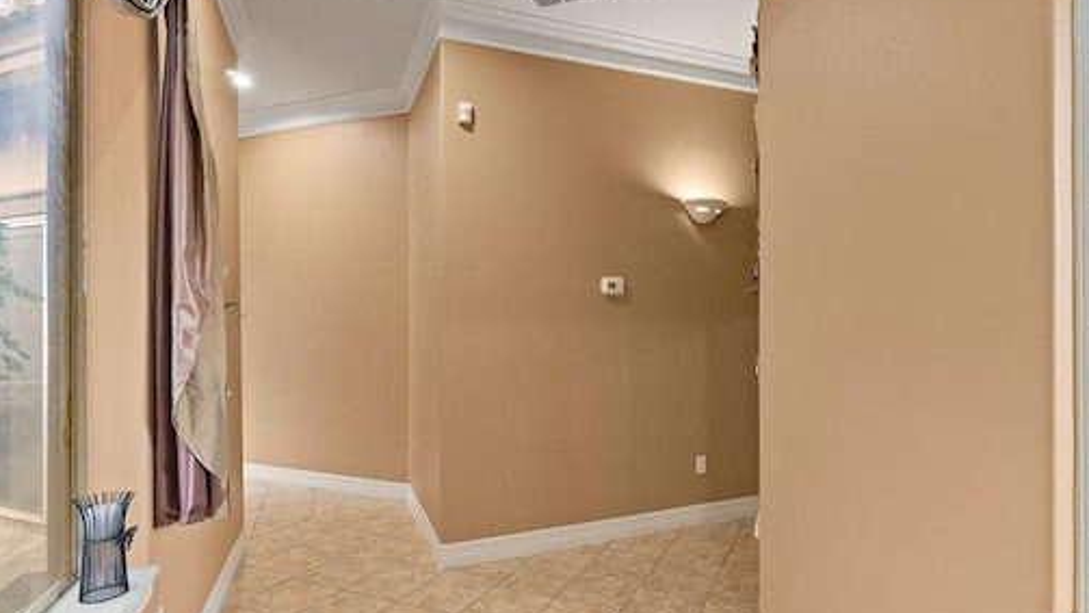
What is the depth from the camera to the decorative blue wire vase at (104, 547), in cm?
153.1
